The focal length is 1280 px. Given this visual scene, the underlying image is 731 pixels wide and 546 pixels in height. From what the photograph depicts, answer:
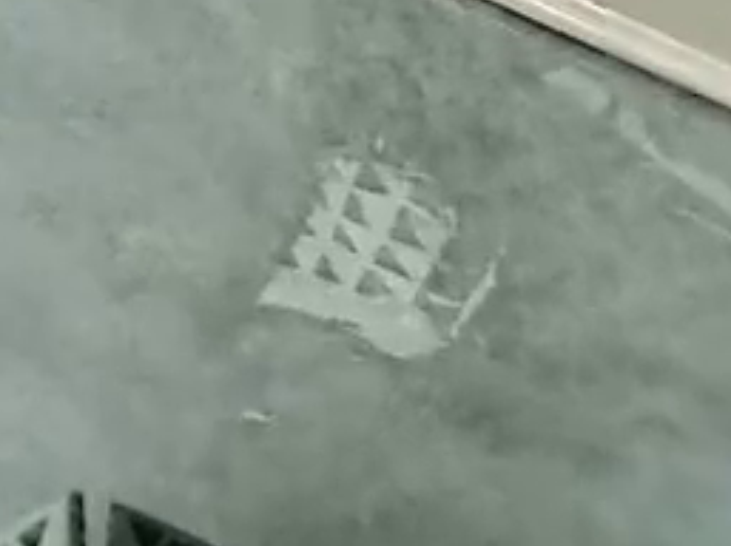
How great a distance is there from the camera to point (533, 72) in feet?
0.880

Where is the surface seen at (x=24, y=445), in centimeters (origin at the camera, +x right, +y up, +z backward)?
(-5.5, -2.8, -20.4)

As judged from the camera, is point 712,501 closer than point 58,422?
No

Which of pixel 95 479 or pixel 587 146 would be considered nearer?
pixel 95 479

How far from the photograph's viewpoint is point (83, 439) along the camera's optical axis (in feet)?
0.678

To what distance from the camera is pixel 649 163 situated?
0.862 ft

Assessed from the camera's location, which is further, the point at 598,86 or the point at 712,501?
the point at 598,86

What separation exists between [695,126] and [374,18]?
0.068m

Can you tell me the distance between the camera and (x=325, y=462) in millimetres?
215

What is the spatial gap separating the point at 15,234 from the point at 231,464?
2.24 inches

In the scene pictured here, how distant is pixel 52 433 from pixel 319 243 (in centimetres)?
6.1

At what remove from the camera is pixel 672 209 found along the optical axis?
25.8 centimetres

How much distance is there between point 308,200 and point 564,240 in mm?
49

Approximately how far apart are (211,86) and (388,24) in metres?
0.041

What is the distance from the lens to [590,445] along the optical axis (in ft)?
0.747

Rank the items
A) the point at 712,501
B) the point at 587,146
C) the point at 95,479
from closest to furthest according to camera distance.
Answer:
the point at 95,479, the point at 712,501, the point at 587,146

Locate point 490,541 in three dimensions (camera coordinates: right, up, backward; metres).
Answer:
(0.020, -0.044, -0.214)

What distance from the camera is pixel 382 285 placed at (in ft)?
0.770

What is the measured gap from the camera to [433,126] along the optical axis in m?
0.256

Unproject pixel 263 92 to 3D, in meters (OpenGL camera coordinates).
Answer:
(-0.020, 0.035, -0.251)

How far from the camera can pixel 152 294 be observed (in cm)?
22.3

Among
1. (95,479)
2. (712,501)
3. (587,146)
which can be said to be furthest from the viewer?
(587,146)
